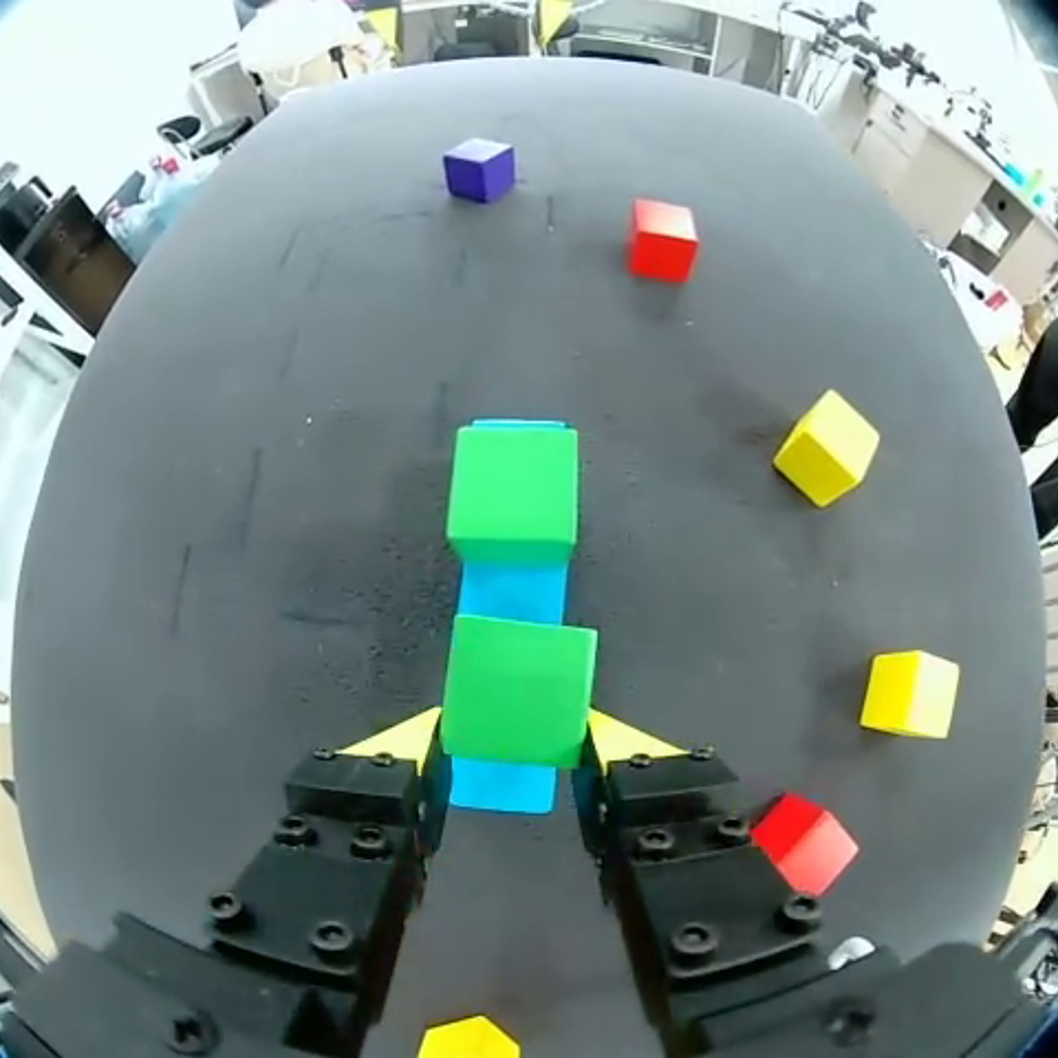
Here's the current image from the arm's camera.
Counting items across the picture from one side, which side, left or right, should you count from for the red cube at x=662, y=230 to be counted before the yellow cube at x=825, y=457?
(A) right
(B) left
B
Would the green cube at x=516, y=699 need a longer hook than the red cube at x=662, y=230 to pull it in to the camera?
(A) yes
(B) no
B
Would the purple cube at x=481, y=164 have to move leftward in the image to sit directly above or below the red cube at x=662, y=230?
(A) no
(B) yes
A
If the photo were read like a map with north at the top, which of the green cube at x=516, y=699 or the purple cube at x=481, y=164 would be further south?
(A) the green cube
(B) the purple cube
A
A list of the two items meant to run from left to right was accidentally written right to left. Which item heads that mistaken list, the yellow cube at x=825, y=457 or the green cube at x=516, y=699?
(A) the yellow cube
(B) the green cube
A
